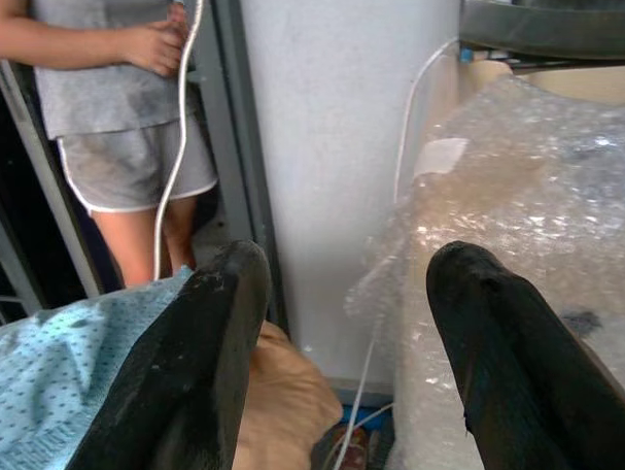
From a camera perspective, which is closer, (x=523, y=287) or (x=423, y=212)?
(x=523, y=287)

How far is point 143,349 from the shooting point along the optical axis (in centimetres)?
6.3

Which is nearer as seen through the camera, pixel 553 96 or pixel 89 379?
pixel 89 379

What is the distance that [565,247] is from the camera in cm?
20.7

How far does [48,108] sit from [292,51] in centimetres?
44.4

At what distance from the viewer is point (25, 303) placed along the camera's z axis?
41.31 inches

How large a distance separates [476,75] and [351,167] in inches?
13.34

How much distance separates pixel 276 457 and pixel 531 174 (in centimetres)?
23.0

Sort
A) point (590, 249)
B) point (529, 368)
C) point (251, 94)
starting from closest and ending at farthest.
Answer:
point (529, 368)
point (590, 249)
point (251, 94)

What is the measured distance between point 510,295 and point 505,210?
16.3cm

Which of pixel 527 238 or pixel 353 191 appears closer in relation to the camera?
pixel 527 238

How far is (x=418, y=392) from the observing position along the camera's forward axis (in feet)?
0.873

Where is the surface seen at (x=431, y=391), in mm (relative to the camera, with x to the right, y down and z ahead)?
(76, 99, 259)

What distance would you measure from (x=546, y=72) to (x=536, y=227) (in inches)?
13.40

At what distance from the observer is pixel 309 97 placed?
73.5cm

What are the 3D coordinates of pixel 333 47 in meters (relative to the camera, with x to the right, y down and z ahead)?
(0.035, -0.314, 0.690)

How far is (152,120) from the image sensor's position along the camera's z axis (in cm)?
73.0

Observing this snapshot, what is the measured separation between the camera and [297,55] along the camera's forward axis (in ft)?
2.323

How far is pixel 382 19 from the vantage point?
651 millimetres

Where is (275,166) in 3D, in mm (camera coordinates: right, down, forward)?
(-71, -134, 809)

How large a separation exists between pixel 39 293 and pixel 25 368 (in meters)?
0.934

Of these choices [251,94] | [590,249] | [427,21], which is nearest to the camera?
[590,249]

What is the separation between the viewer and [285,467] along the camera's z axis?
0.265 m
